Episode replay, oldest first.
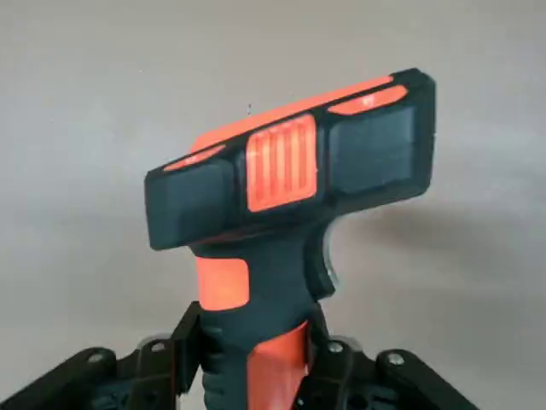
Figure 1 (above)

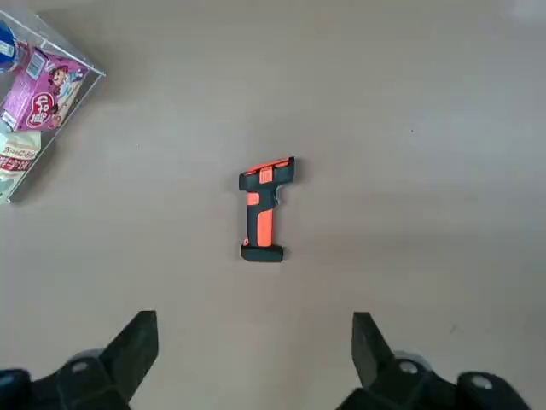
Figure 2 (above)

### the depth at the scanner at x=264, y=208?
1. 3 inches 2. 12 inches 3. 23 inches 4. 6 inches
3

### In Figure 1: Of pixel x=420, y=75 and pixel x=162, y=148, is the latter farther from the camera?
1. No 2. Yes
2

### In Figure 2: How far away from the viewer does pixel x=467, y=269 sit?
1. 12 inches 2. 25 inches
2

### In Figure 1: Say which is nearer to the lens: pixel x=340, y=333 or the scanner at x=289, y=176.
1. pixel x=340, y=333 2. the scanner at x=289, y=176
2

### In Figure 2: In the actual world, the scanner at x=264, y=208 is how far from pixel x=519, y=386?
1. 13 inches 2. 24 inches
2

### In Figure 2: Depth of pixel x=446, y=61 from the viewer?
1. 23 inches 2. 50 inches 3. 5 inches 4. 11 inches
1

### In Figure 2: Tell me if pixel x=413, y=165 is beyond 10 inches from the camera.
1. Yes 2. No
1

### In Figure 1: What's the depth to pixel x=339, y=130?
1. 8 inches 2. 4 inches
2

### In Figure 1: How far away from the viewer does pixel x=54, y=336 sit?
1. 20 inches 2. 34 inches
1

